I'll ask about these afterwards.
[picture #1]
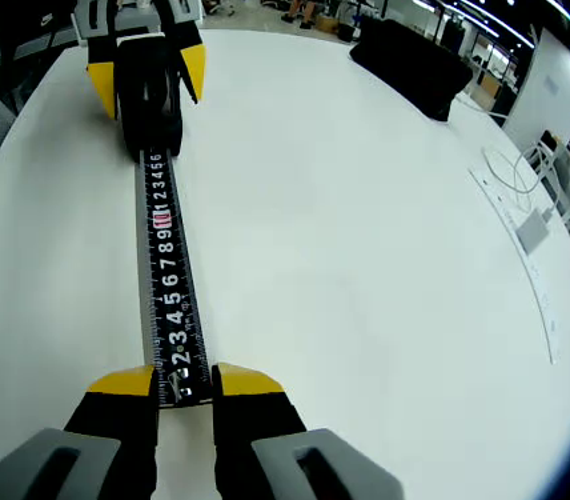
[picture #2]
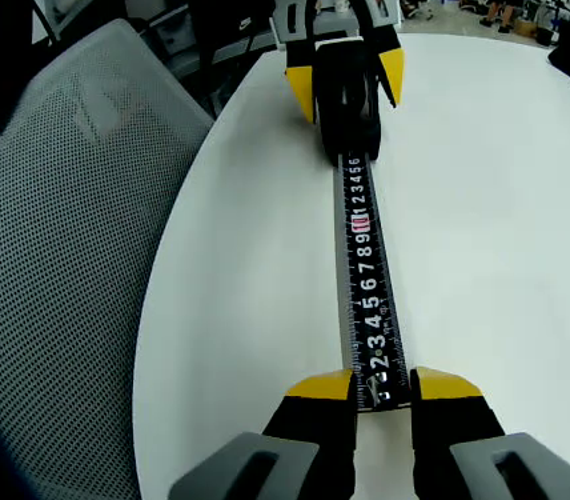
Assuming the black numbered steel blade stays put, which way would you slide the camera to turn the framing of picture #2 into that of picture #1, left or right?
right
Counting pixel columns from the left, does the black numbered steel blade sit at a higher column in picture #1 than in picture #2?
no
